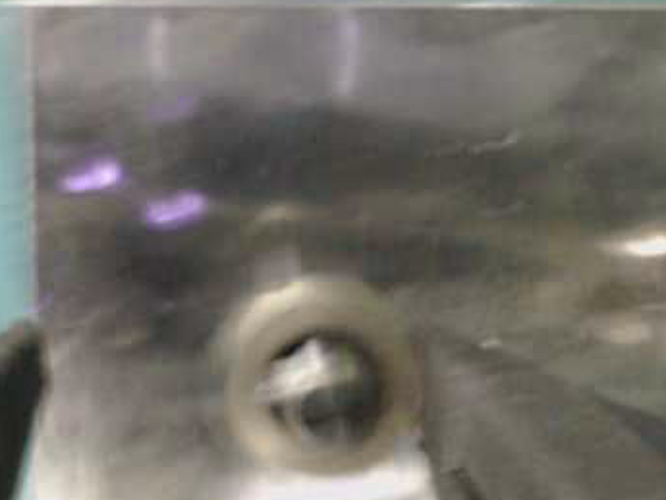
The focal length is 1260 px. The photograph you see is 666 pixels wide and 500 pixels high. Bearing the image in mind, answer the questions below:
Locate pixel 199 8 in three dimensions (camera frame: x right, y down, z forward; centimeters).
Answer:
(-2.0, -3.6, 18.9)

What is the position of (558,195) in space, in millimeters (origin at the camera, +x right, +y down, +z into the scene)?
(35, -8, 198)

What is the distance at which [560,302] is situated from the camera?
0.659 ft

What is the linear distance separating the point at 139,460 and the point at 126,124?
5.4 cm

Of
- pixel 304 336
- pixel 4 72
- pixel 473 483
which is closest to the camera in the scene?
pixel 473 483

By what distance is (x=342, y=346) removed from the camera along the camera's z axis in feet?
0.51

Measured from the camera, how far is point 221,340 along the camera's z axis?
0.648 feet

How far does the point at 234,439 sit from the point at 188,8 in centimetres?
6.8

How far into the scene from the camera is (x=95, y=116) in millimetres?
190

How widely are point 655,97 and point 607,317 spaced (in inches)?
1.36

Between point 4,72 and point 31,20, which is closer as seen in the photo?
point 31,20

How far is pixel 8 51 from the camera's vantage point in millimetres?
211

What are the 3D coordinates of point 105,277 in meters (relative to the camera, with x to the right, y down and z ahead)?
(-0.036, 0.004, 0.194)

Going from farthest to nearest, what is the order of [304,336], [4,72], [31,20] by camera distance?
1. [4,72]
2. [31,20]
3. [304,336]

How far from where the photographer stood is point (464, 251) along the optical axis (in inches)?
7.79

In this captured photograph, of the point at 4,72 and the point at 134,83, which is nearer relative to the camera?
the point at 134,83

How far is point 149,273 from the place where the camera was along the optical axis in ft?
0.64

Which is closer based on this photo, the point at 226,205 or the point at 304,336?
the point at 304,336

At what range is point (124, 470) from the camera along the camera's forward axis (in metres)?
0.20

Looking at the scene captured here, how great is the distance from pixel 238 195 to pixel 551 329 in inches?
2.12

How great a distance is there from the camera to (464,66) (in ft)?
0.63

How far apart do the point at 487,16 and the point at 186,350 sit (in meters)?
0.07

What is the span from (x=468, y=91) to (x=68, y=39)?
6.1 centimetres
